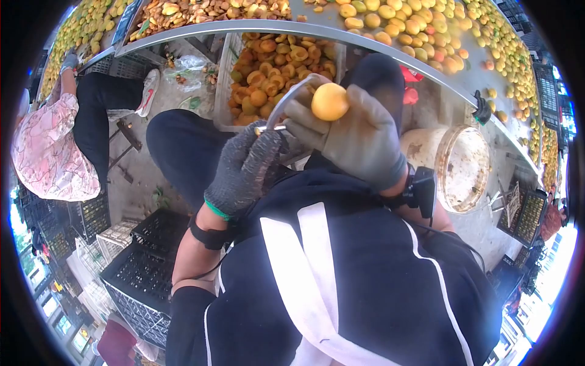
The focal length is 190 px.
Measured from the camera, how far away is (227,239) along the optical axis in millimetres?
270

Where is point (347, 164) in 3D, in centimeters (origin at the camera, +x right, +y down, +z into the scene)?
(6.2, -2.3, 22.2)

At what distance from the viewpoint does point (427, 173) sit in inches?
7.46

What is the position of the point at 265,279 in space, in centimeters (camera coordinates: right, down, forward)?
(-3.0, 9.4, 16.4)

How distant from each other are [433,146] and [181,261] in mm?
784

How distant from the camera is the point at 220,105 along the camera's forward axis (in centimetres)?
48.1

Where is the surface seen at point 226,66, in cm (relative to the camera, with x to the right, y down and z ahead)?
(-20.7, -35.0, 45.6)

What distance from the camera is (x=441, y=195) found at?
1.651 ft

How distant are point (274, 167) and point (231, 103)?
409mm

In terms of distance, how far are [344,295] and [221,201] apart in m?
0.174

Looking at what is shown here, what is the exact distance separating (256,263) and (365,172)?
16.4 centimetres

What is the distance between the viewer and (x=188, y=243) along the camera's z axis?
0.809 ft

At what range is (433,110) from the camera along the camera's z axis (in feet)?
2.576

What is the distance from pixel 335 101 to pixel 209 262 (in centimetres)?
29.5

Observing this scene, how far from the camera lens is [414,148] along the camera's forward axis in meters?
0.645

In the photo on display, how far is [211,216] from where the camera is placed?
23.3 cm

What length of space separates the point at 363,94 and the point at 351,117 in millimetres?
39

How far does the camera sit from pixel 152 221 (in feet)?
2.414
